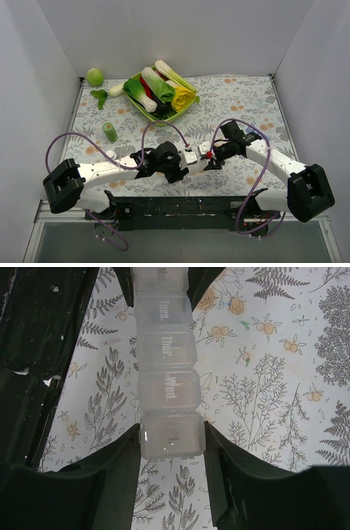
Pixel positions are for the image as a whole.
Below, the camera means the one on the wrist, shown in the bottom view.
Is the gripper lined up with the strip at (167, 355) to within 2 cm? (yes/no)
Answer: no
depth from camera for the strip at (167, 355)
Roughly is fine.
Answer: 14 cm
